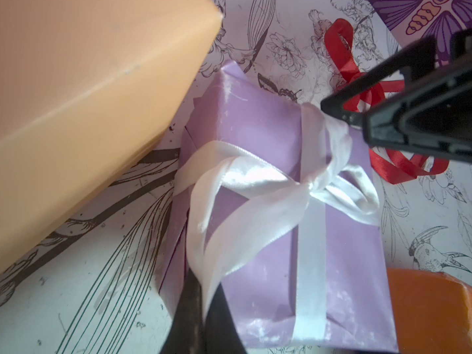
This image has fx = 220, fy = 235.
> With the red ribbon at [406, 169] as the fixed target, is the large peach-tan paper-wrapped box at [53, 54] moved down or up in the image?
down
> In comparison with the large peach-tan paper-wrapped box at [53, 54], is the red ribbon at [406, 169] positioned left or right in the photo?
right
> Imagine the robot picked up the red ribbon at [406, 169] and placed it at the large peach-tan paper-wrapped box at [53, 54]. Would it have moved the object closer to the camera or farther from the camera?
closer
